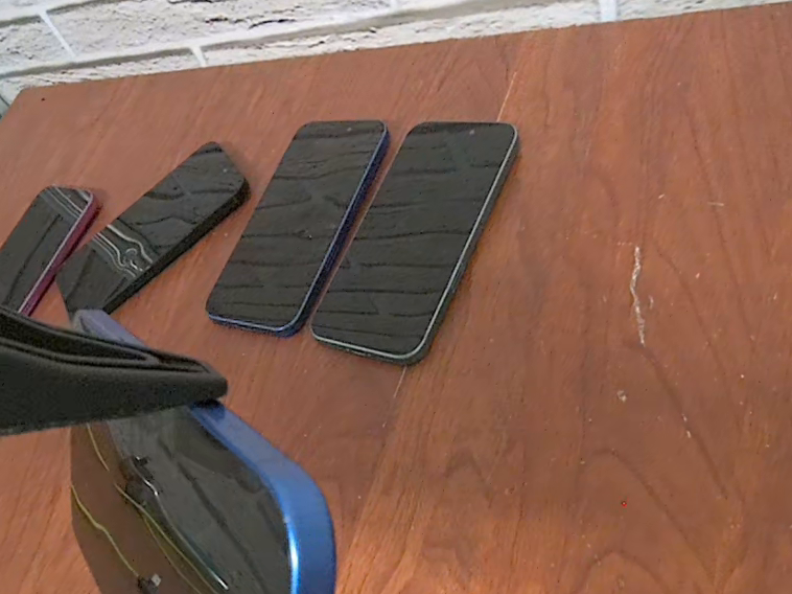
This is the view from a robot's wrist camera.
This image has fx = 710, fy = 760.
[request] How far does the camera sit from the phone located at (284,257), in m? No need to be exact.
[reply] 0.41 metres
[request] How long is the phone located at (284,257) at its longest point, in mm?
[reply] 147 millimetres
